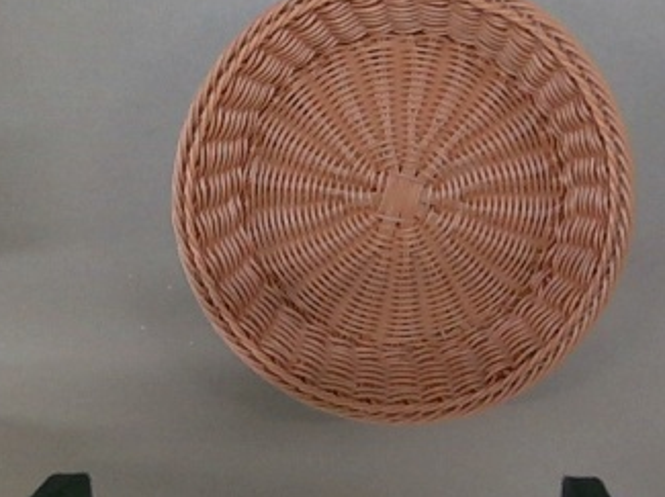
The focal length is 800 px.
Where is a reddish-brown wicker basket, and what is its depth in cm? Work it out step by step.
Position in the image: (402, 181)
Opposite edges: (174, 193), (631, 193)
Size in pixels = 631 - 174 = 457 px
Physical size: about 28.9 cm
Depth = focal length * physical size / size in pixels = 800 * 28.9 / 457 = 50.6 cm
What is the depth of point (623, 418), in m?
0.59
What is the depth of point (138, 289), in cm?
57.1
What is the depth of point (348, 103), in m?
0.54
